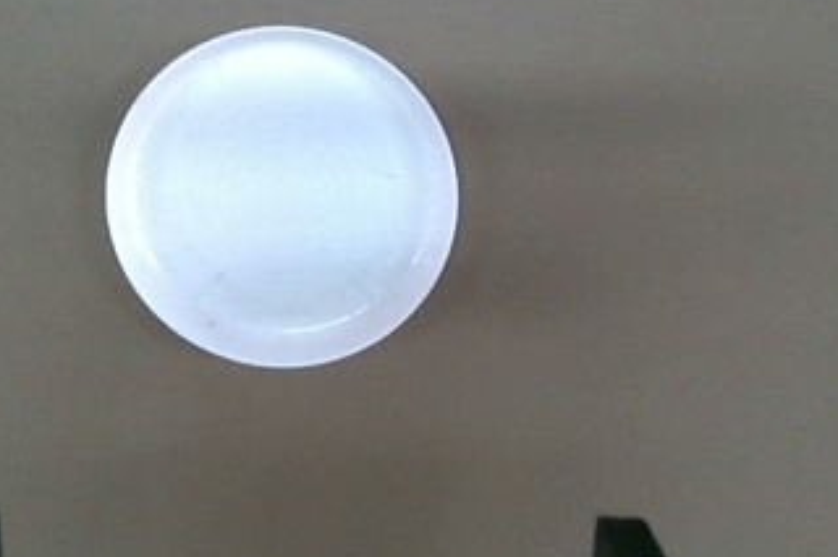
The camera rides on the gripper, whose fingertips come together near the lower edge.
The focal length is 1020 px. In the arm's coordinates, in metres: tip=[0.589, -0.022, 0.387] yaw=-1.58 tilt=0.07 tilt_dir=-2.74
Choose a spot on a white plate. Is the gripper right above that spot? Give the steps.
White plate: pixel (281, 181)
Where the gripper would land: (326, 155)
Offset right in the picture ≈ -0.025 m
Offset up in the picture ≈ -0.014 m
Picture right, in the arm's axes = (cos(yaw), sin(yaw)) = (cos(-1.58), sin(-1.58)) = (-0.009, -1.000)
Picture up, in the arm's axes = (-sin(yaw), cos(yaw)) = (1.000, -0.009)
Move = offset right × picture right + offset up × picture up = -0.025 × (-0.009, -1.000) + (-0.014) × (1.000, -0.009) = (-0.014, 0.025) m
Target = tip + move = (0.589, -0.022) + (-0.014, 0.025) = (0.575, 0.003) m
Length of the move = √((-0.014)² + 0.025²) = 0.029 m
Lined up (within 0.02 m)? 0.029 ≥ 0.02, so no
